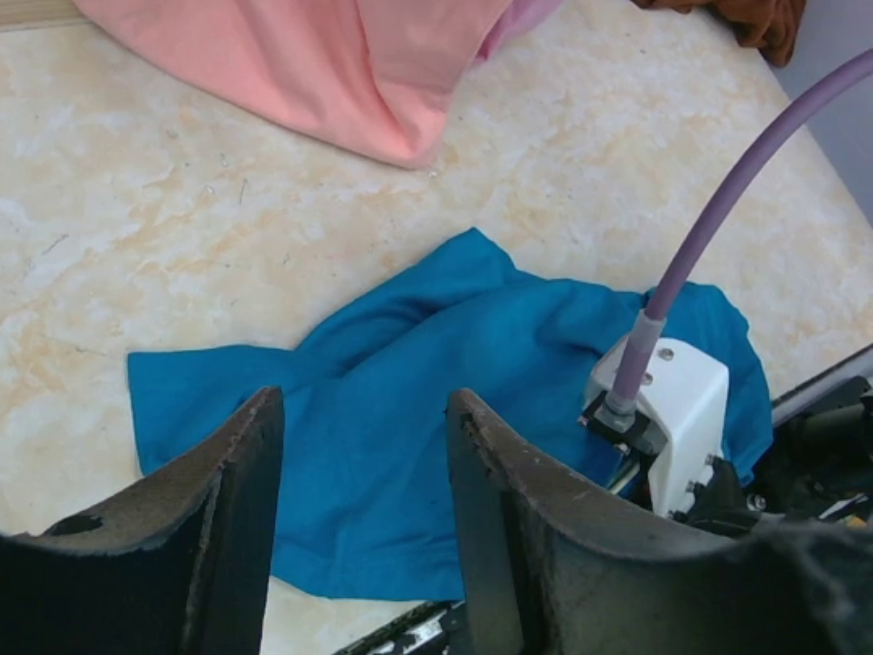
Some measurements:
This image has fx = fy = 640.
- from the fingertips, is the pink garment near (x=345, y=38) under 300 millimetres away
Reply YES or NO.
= NO
